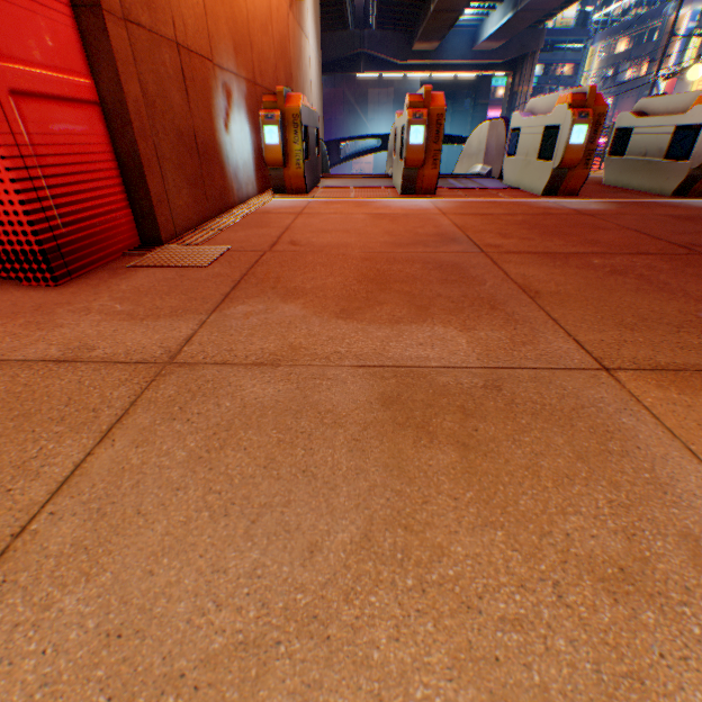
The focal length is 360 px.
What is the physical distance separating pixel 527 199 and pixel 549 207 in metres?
0.64

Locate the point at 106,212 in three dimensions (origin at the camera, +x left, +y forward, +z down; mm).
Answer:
(1555, 2292, -883)

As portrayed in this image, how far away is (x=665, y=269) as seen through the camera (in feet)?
7.17

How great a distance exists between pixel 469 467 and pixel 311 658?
0.51 meters

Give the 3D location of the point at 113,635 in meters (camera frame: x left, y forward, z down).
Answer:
(0.38, 0.58, 0.45)

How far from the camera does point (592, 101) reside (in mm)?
4289

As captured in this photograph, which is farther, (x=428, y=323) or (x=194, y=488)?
(x=428, y=323)

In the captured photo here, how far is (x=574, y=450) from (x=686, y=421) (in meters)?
0.39

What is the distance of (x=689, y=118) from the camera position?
462cm

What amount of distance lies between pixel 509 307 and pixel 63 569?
68.7 inches

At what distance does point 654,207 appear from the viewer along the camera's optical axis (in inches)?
164

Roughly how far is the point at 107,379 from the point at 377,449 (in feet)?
3.04

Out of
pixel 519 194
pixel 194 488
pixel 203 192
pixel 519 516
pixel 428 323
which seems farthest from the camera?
pixel 519 194

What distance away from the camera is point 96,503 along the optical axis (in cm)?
79

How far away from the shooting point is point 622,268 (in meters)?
2.21

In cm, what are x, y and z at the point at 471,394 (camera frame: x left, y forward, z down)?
(-38, 112, 13)

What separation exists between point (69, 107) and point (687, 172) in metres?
6.53

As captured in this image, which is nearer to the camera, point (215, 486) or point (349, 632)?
point (349, 632)

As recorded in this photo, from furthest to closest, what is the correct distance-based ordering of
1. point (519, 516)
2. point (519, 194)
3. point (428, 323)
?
point (519, 194) → point (428, 323) → point (519, 516)

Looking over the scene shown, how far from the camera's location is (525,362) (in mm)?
1275

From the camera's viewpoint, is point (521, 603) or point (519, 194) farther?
point (519, 194)

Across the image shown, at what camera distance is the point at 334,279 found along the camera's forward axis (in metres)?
2.04

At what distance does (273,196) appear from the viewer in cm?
492
